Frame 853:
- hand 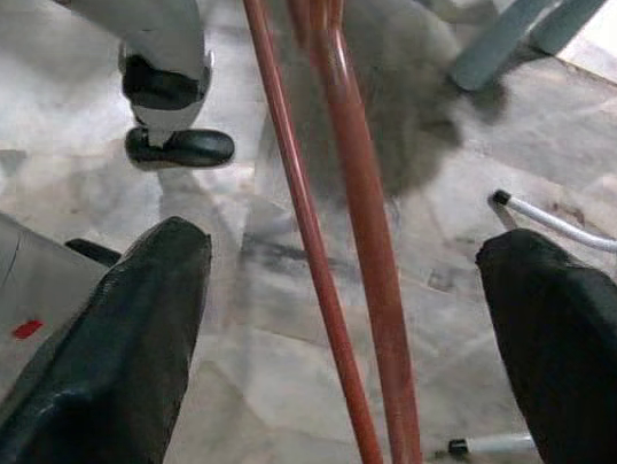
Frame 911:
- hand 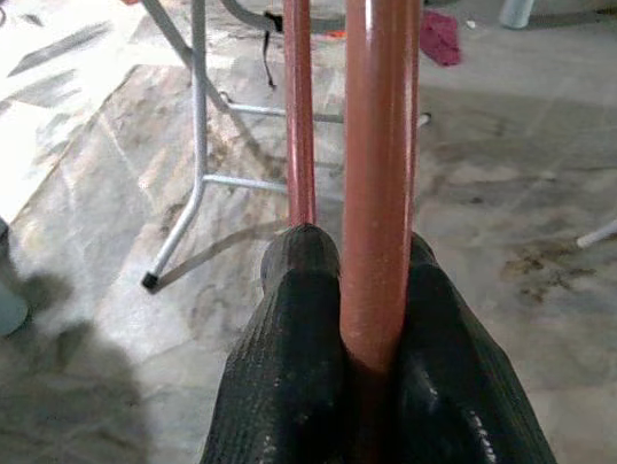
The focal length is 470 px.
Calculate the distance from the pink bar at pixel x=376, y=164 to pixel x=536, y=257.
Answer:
102.4cm
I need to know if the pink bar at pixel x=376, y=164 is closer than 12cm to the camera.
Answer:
yes
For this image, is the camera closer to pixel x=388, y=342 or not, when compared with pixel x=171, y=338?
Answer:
yes
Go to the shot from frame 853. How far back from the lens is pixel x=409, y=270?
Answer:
91.0cm
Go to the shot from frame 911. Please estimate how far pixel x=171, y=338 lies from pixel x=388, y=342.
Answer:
90.0cm
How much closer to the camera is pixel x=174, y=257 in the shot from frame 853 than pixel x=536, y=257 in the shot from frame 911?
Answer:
88.7cm
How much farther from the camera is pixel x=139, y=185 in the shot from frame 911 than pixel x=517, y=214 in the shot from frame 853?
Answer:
15.4cm
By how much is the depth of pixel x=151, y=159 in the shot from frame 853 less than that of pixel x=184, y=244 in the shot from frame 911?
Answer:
17.4cm
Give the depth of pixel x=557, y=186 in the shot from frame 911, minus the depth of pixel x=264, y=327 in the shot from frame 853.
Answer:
24.0cm
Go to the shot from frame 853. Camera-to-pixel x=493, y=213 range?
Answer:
96.6cm
